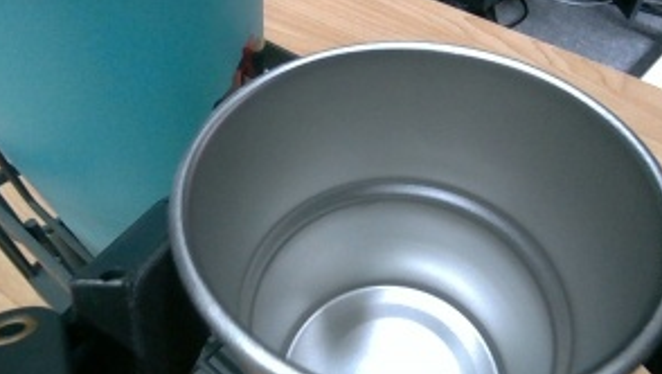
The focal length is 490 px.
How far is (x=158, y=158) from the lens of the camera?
11.2 centimetres

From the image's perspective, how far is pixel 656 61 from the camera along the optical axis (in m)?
1.420

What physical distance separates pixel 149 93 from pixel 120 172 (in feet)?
0.074

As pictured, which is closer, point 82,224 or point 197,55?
point 197,55

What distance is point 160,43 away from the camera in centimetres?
9.2

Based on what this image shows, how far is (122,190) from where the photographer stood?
11.6cm

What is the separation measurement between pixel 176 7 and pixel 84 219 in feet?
0.214

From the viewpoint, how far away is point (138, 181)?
0.115 meters

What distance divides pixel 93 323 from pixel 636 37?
184.3 cm

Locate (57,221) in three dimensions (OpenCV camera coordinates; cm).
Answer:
(-9.8, 1.3, 18.1)

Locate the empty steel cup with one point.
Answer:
(422,262)

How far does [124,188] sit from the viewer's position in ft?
0.379

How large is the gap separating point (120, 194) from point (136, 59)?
0.038 meters

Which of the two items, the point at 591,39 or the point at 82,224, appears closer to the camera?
the point at 82,224

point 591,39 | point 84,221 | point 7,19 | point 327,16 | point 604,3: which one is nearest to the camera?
point 7,19

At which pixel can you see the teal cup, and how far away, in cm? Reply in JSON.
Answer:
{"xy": [84, 59], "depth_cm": 8.7}

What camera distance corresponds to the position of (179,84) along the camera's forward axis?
0.332 ft

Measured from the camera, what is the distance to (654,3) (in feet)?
5.270

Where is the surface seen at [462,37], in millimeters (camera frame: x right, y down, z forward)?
(98, -111, 359)
